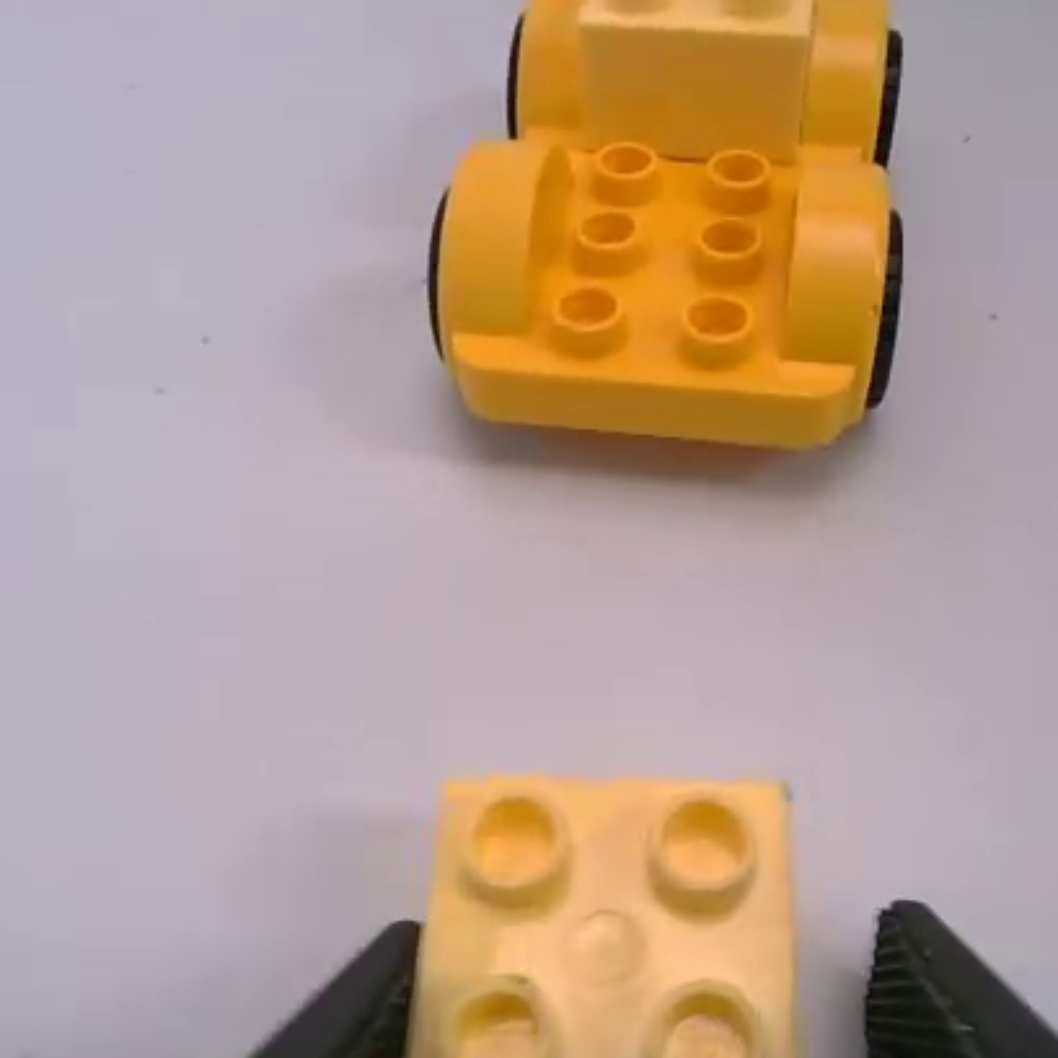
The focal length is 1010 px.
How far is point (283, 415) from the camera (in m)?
0.150
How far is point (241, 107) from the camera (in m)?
0.196
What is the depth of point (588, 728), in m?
0.121
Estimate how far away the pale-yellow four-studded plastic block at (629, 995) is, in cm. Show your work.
Real span ≈ 3.2 cm
Opposite edges: (415, 995), (798, 995)
Apparent span = 798 - 415 = 383 px
Depth = focal length * real span / apparent span = 1010 * 3.2 / 383 = 8.4 cm
